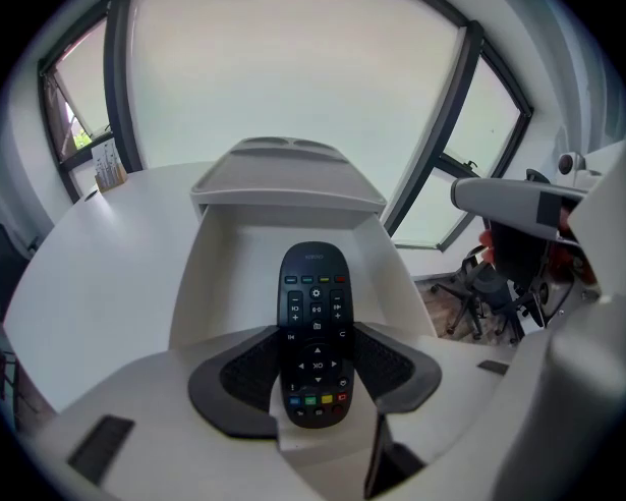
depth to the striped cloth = Not in the image.
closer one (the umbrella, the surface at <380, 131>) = Not in frame.
